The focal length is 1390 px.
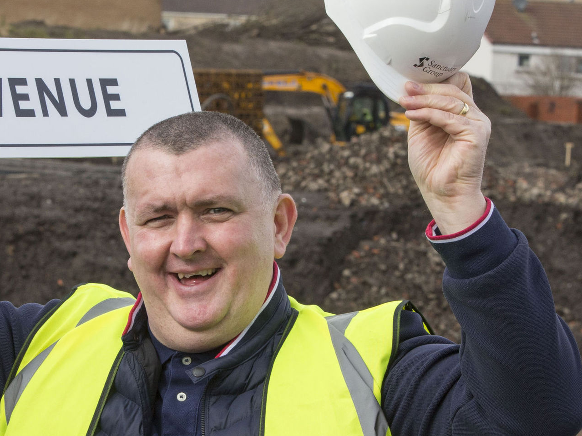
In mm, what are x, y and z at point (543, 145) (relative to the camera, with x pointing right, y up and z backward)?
(6856, 1974, -38556)

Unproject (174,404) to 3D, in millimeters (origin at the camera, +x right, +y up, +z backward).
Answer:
(-202, -325, -2399)

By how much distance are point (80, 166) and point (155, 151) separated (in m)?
22.2

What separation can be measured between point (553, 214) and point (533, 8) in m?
49.5

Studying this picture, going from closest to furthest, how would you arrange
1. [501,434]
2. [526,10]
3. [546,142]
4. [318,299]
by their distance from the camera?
[501,434]
[318,299]
[546,142]
[526,10]

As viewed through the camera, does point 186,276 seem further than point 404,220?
No

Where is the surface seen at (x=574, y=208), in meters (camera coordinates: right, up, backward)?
(3.39, 0.11, -16.98)

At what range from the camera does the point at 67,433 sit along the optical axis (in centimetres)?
242

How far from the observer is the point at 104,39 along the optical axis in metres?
2.82

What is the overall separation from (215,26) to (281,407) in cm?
4462

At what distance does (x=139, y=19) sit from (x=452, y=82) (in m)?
56.2

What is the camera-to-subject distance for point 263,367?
2395mm

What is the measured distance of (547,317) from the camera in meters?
2.20

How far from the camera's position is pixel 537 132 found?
39.2 metres

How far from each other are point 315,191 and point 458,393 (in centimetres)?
1585

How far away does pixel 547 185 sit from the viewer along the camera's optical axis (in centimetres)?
1850

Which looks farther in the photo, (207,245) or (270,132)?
(270,132)

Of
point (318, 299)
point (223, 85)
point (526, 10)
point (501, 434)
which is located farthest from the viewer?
point (526, 10)

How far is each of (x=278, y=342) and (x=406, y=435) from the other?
0.27 metres

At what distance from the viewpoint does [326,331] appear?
248cm

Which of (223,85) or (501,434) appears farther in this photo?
(223,85)

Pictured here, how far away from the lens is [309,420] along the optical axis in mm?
2318

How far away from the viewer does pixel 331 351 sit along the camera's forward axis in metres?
2.42
